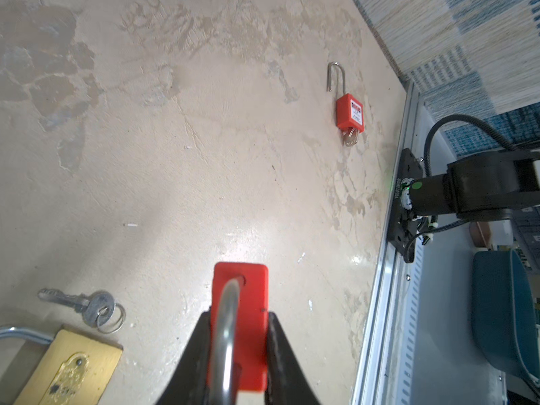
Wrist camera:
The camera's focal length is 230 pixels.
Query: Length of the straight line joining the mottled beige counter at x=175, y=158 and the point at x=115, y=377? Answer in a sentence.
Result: That's roughly 0.154 metres.
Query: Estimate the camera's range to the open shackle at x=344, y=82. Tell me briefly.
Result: 0.387 metres.
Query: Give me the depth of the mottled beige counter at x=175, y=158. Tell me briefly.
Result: Estimated at 0.187 metres.
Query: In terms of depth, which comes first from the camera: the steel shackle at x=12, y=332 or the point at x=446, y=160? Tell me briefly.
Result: Looks like the steel shackle at x=12, y=332.
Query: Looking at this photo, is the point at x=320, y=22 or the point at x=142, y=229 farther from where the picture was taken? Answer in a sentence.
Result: The point at x=320, y=22 lies farther out.
